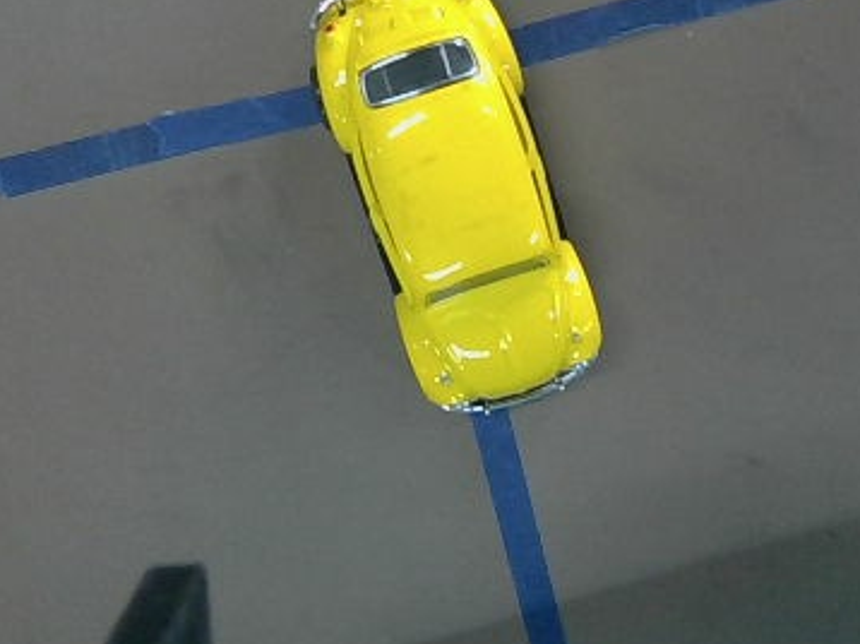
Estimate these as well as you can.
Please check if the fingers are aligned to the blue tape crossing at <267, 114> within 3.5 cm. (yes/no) No.
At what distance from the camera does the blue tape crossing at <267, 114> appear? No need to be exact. 28 cm.
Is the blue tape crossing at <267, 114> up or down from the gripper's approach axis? Up.
